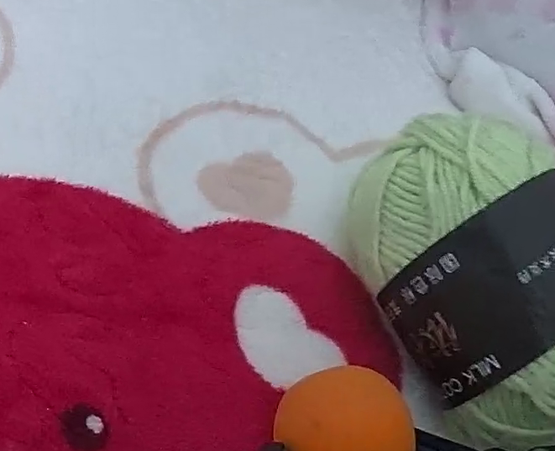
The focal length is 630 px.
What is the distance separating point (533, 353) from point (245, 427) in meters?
0.084

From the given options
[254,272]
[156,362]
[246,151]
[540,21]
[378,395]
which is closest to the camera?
[378,395]

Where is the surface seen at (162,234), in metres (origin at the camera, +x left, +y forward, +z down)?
(0.038, 0.204, 0.002)

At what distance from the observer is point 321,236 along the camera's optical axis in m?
0.222

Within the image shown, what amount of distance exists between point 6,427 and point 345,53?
0.699 feet

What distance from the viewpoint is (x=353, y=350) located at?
20.0 centimetres

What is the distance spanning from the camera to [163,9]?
0.870ft

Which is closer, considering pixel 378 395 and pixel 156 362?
pixel 378 395

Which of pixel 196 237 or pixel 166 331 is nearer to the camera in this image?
pixel 166 331

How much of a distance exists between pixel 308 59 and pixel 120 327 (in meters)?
0.151

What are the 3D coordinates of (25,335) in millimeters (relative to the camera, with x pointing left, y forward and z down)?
(74, 170, 29)

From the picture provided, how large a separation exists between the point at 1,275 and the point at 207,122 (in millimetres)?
97

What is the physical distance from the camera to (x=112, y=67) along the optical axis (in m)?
0.239

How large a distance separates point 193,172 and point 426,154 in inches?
3.25

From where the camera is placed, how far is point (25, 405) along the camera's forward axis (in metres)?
0.159

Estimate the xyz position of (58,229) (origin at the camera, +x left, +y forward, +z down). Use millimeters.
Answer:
(70, 194, 0)

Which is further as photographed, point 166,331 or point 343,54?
point 343,54

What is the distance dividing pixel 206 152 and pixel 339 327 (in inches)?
3.14

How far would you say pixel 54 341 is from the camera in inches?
6.78

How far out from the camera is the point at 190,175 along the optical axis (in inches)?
8.69

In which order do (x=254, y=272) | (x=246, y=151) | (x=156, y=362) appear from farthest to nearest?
(x=246, y=151) > (x=254, y=272) > (x=156, y=362)

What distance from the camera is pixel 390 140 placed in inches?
10.25

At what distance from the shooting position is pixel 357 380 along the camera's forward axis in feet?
0.507
